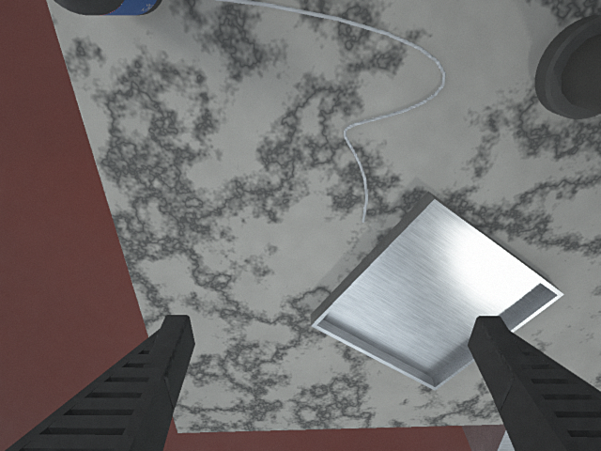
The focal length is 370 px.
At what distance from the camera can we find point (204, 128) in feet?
1.247

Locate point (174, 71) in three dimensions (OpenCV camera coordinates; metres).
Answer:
(-0.120, -0.146, 0.353)

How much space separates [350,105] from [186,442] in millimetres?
2011

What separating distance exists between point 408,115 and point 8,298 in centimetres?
161.7

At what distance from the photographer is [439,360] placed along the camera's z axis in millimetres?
552

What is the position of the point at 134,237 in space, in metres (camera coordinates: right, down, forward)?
(-0.197, 0.014, 0.443)

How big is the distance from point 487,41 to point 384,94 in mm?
102

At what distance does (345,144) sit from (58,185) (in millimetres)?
1124

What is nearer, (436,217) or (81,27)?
(81,27)

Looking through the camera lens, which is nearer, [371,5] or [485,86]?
[371,5]

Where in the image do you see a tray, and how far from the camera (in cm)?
[431,294], 49.0 cm

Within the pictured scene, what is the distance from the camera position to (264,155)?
1.297 ft

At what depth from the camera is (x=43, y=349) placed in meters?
1.525

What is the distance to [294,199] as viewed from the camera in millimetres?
422

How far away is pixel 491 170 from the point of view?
40.8 centimetres

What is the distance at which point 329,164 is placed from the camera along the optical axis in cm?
40.2

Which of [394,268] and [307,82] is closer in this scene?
[307,82]

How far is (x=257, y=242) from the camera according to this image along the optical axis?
44.9cm
